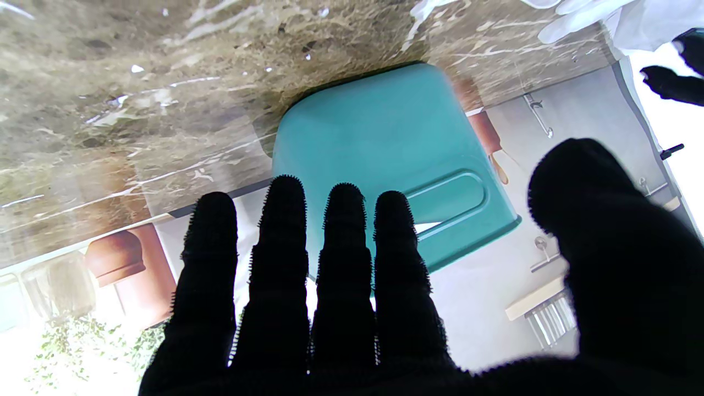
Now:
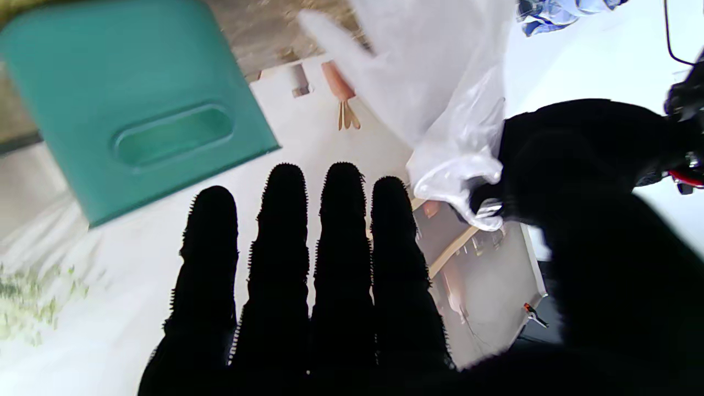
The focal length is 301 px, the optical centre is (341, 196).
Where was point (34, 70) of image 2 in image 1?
[318, 144]
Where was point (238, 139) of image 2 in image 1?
[492, 209]
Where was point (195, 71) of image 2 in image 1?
[448, 139]
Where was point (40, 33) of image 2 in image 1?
[328, 112]
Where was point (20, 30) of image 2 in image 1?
[309, 110]
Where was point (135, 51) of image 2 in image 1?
[400, 123]
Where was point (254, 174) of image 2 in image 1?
hidden
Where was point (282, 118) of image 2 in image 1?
hidden
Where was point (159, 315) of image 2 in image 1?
hidden
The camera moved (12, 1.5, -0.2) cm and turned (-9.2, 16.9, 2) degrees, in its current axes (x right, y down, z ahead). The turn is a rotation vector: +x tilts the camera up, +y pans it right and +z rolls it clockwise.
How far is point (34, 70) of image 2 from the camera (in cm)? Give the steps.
Same point in image 1: (318, 144)
Lens distortion: too large to triangulate
Depth by eye ≈ 19.0 cm
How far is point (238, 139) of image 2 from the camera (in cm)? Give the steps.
Same point in image 1: (492, 209)
Lens distortion: small
Corrected for the turn = (492, 209) rotated by (9.2, -16.9, -2) degrees = (393, 158)
Parallax in x = 393 − 238 = 155 px
Pixels from centre = 393 − 341 = 52 px
Depth = (focal length × move right − pixels from centre × move ahead) / parallax = (301 × 12 − 52 × (-0.2)) / 155 = (3612 − (-10.4)) / 155 = 3622.4 / 155 = 23.4 cm
